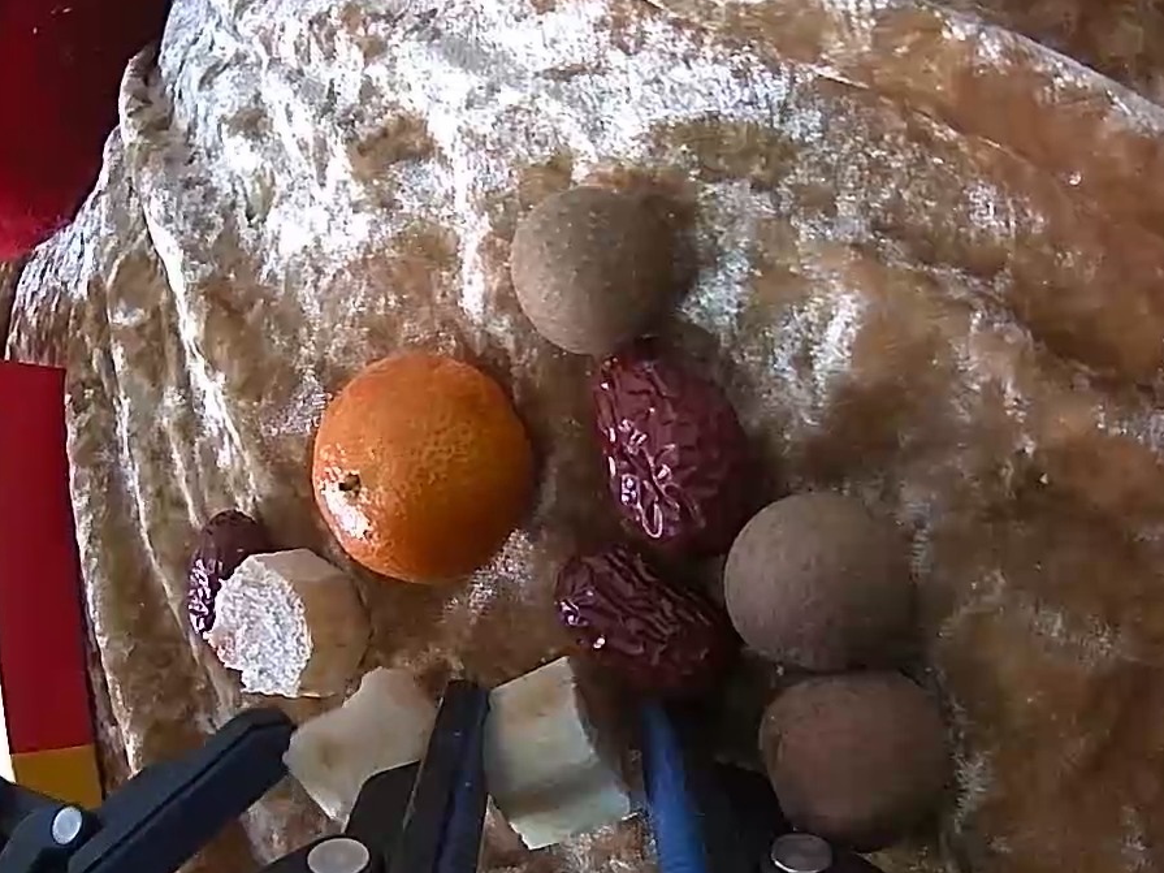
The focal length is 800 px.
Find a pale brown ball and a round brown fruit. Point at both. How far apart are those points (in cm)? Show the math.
Pale brown ball: pixel (592, 259), depth ~ 9.9 cm
Round brown fruit: pixel (816, 577), depth ~ 8.8 cm
Gap in the image plane ~ 4.7 cm
Depth gap = 9.9 - 8.8 = 1.1 cm
Total distance = sqrt(gap in the image plane**2 + depth gap**2) = sqrt(4.7**2 + 1.1**2) = 4.8 cm
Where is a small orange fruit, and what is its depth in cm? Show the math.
Location: (419, 446)
Opposite edges: (362, 372), (482, 564)
Size in pixels = sqrt((482 - 362)**2 + (564 - 372)**2) = 226 px
Actual size ~ 3.4 cm
Depth = focal length * actual size / size in pixels = 800 * 3.4 / 226 = 12.0 cm
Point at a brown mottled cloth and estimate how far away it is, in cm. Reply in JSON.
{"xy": [1084, 18], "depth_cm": 6.7}
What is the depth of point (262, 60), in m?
0.155
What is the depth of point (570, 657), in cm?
11.5
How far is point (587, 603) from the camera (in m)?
0.111
